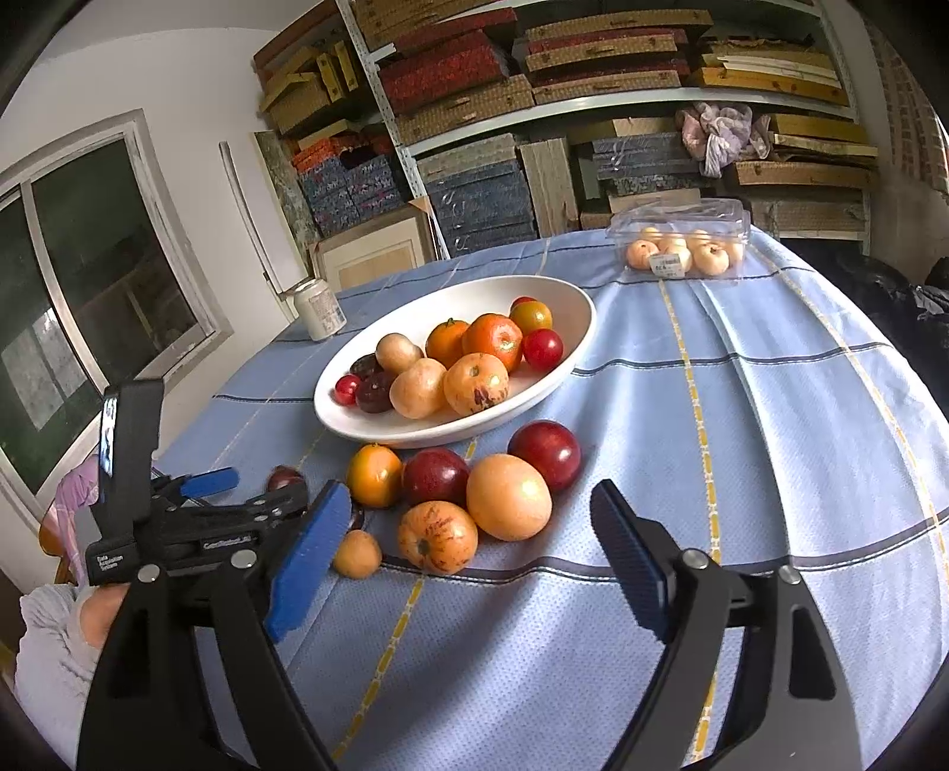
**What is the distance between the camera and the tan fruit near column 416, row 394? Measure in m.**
0.251

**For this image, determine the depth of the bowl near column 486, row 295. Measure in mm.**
404

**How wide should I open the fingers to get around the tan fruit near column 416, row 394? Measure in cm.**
4.6

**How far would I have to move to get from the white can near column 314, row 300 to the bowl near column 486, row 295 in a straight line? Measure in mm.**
273

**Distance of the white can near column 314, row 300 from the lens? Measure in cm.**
50.5

